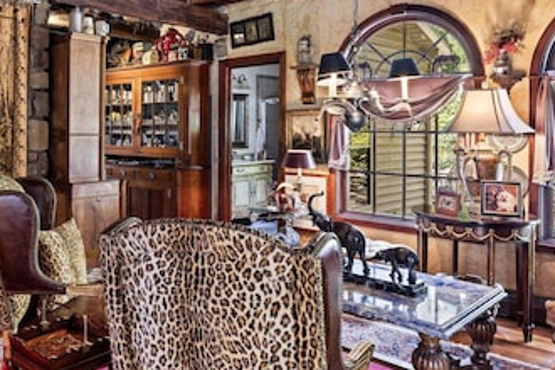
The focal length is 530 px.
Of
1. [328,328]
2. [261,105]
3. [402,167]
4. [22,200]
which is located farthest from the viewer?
[261,105]

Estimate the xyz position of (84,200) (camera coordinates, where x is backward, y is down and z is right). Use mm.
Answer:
(-4569, 148, -1732)

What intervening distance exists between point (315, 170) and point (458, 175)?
4.16ft

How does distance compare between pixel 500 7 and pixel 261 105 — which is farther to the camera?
pixel 261 105

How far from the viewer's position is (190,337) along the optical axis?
5.17ft

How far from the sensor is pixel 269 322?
146cm

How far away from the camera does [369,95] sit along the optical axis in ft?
11.7

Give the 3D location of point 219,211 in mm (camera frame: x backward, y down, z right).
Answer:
(-6096, 289, -686)

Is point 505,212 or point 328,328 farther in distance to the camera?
point 505,212

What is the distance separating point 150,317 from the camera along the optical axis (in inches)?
62.8

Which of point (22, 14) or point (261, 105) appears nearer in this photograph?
point (22, 14)

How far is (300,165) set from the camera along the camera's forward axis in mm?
4265

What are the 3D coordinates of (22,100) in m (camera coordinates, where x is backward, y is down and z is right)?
(-4.07, -0.70, -2.11)

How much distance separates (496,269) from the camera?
463 centimetres

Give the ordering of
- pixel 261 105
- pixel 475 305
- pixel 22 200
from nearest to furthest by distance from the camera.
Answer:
pixel 22 200 → pixel 475 305 → pixel 261 105

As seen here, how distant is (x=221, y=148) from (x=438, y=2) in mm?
2672

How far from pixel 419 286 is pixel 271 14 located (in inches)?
139

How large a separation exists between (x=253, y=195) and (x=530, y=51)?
3388mm

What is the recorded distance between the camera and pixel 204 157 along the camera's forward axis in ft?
19.7

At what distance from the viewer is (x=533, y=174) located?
14.4ft

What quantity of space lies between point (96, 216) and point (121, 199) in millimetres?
1842

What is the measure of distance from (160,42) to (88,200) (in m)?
2.42

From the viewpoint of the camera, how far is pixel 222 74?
19.4 ft
